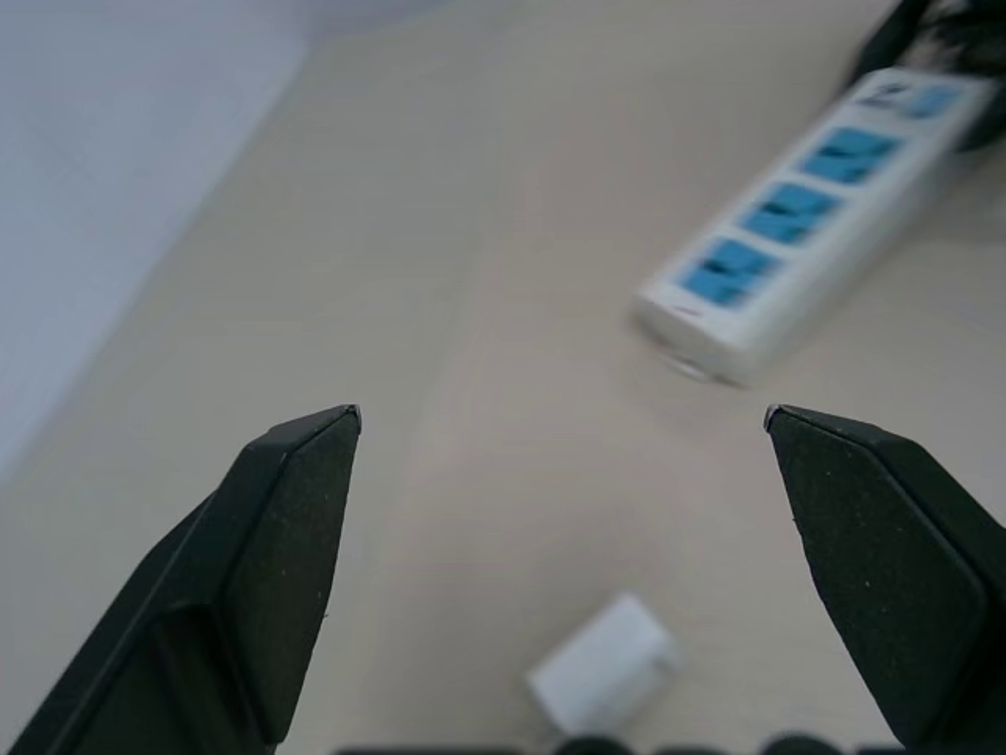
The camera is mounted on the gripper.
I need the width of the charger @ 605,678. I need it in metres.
0.033
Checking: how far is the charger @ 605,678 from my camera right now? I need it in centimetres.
20.5
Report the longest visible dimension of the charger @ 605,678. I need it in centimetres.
4.8
